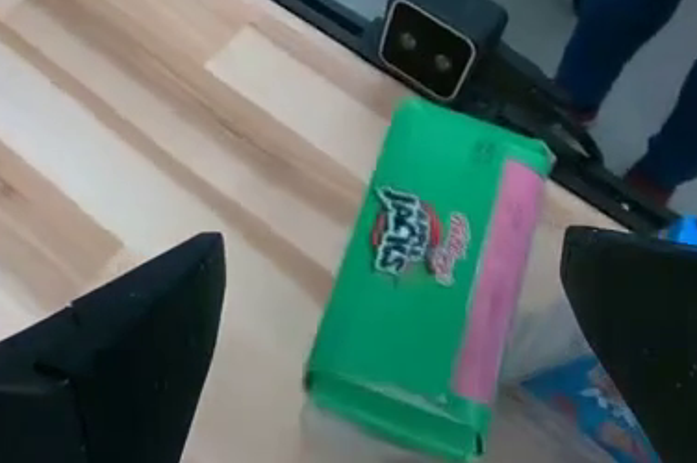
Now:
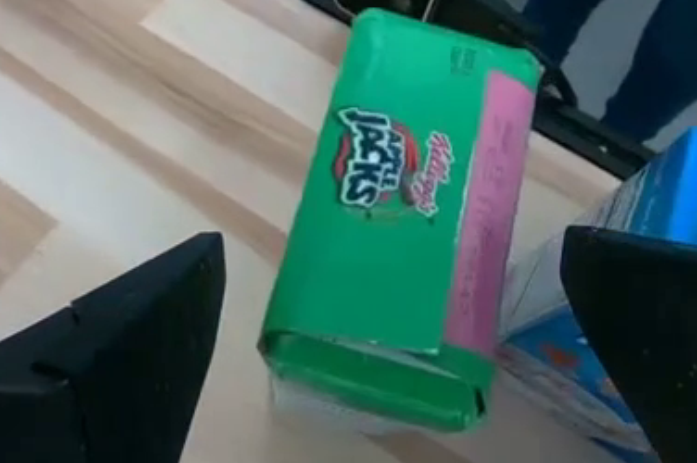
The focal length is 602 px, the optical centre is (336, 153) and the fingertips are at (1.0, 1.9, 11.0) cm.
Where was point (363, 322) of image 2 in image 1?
[387, 371]
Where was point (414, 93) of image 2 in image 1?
[440, 178]
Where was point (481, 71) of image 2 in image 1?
[498, 161]
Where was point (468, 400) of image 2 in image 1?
[469, 442]
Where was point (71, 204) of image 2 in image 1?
[136, 230]
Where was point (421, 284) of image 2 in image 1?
[437, 342]
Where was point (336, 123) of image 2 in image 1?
[374, 198]
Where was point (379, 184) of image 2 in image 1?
[406, 255]
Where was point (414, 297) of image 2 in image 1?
[430, 353]
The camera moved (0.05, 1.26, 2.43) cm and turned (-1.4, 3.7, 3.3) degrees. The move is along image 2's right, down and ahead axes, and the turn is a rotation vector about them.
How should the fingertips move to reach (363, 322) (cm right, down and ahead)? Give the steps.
Match in image 1: (387, 371)
Lens distortion: small
Corrected for the turn = (387, 371) rotated by (1.4, -3.7, -3.3) degrees = (360, 352)
Parallax in y = 352 - 322 = 30 px
Pixels from centre = 352 - 153 = 199 px
Depth = (focal length * move down - pixels from centre * move ahead) / parallax = (602 * 1.26 - 199 * 2.43) / 30 = (758.52 - 483.57) / 30 = 274.95 / 30 = 9.2 cm
Right of the camera = (x - centre x) * depth / focal length = (363 - 336) * 9.2 / 602 = 0.4 cm
Down from the camera = (y - centre y) * depth / focal length = (322 - 153) * 9.2 / 602 = 2.6 cm
Offset = (right, down, depth) - fingertips = (0.4, 2.6, 9.2) - (1.0, 1.9, 11.0) = (-0.6, 0.7, -1.8) cm
If I closed now, would that point be between the fingertips? yes
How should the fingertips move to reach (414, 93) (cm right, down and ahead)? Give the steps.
Match in image 1: (440, 178)
Lens distortion: small
Corrected for the turn = (440, 178) rotated by (1.4, -3.7, -3.3) degrees = (401, 158)
Parallax in y = 158 - 93 = 65 px
Pixels from centre = 158 - 153 = 5 px
Depth = (focal length * move down - pixels from centre * move ahead) / parallax = (602 * 1.26 - 5 * 2.43) / 65 = (758.52 - 12.15) / 65 = 746.37 / 65 = 11.5 cm
Right of the camera = (x - centre x) * depth / focal length = (414 - 336) * 11.5 / 602 = 1.5 cm
Down from the camera = (y - centre y) * depth / focal length = (93 - 153) * 11.5 / 602 = -1.1 cm
Offset = (right, down, depth) - fingertips = (1.5, -1.1, 11.5) - (1.0, 1.9, 11.0) = (0.5, -3.0, 0.5) cm
If I closed now, would that point be between the fingertips? no
